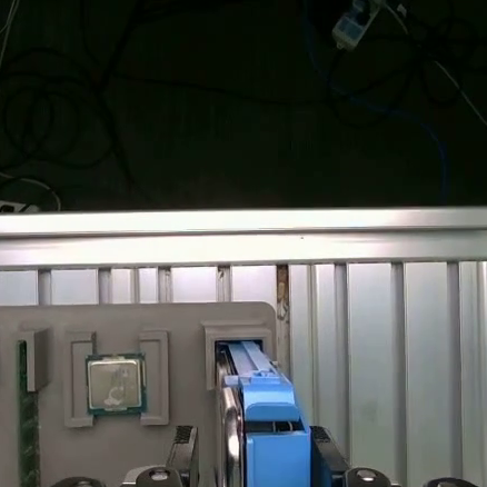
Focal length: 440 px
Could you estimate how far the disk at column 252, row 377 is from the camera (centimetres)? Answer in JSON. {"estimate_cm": 16.1}
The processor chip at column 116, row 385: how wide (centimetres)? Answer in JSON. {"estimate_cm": 3.6}
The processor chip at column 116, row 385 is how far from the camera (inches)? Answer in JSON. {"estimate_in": 10.7}
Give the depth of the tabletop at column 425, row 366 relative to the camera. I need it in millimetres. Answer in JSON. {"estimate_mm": 303}
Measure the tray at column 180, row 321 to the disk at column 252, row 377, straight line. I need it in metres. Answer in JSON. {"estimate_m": 0.133}
